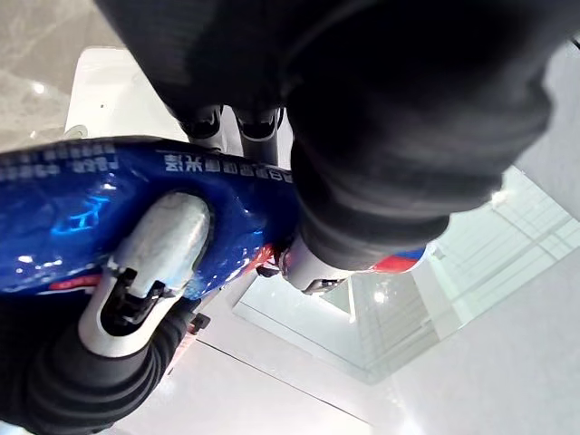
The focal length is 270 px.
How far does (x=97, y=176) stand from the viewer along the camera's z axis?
8.0 cm

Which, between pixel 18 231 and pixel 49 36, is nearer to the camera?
pixel 18 231

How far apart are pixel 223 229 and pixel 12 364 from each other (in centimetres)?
8.0

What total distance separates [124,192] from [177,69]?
4.0cm

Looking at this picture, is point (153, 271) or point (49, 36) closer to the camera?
point (153, 271)

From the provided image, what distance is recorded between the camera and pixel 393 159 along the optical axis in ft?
0.18

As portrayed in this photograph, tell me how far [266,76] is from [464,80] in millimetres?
48

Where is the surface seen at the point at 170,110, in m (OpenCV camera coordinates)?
(-0.042, -0.039, 0.089)

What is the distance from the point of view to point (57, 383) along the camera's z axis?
85 mm

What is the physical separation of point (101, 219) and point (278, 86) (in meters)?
0.07

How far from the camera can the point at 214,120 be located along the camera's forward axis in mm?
104

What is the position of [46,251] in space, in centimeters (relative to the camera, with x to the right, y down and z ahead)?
(-7.1, 0.6, 7.7)

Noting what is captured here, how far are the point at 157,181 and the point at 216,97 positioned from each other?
0.108 ft

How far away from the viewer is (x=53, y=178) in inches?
2.92

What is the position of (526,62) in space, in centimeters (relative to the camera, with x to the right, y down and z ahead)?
(3.5, -2.5, 4.1)

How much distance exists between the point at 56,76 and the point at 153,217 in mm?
191

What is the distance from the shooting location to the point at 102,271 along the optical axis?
0.281 ft

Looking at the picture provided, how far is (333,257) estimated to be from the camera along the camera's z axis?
3.45 inches

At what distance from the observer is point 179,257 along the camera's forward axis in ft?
0.28

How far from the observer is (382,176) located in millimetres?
60

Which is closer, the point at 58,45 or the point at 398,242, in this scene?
the point at 398,242
